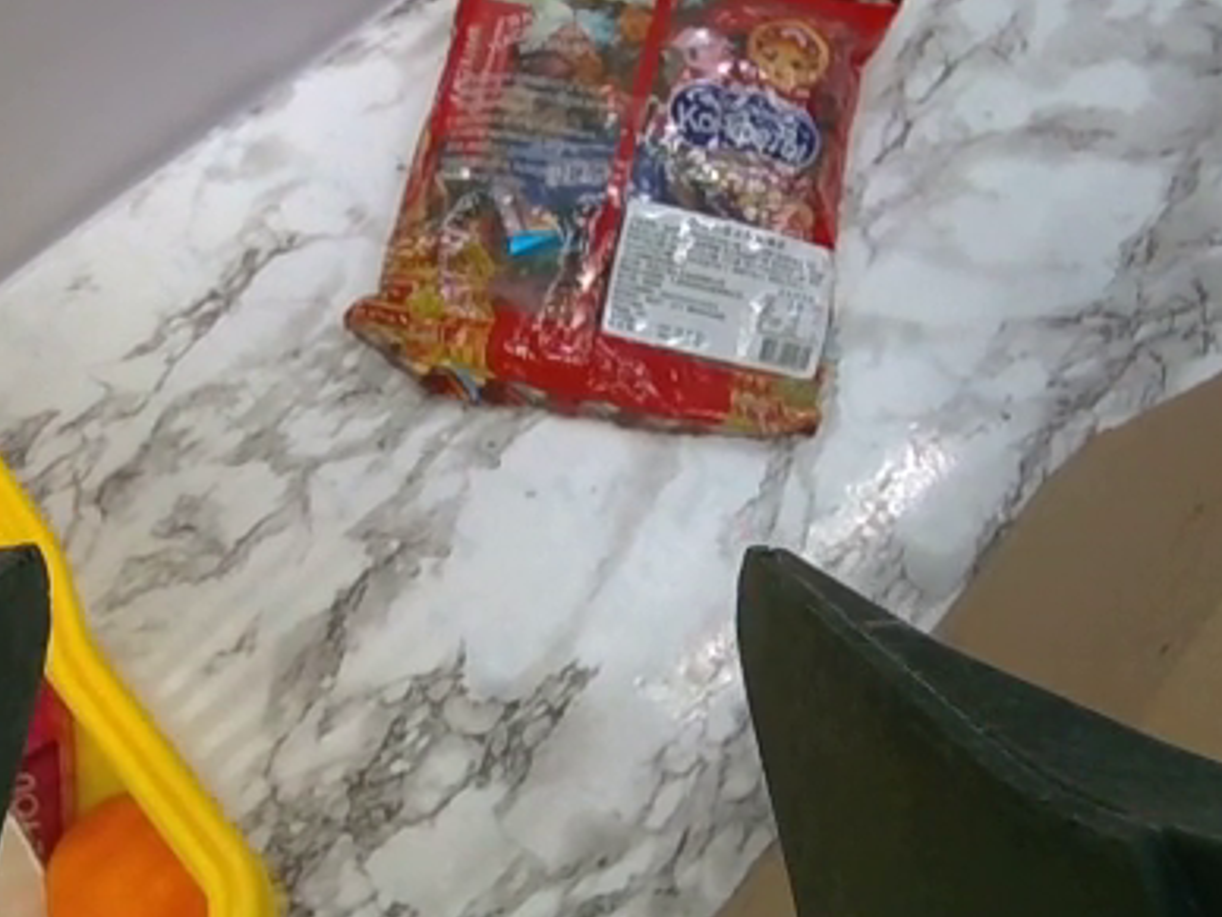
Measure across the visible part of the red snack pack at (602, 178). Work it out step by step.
Actual span ≈ 19.5 cm
Edge pixels: (420, 143), (837, 224)
Span in pixels = √((837 − 420)² + (224 − 143)²) = 425 px
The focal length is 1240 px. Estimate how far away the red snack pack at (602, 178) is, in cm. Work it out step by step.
Distance = focal length × actual span ÷ span in pixels = 1240 × 19.5 ÷ 425 = 56.9 cm
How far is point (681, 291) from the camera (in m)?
0.546
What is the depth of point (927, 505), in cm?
53.5
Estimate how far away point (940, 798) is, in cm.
9.0
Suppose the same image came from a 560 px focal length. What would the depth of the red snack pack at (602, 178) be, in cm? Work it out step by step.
Distance = focal length × actual span ÷ span in pixels = 560 × 19.5 ÷ 425 = 25.7 cm
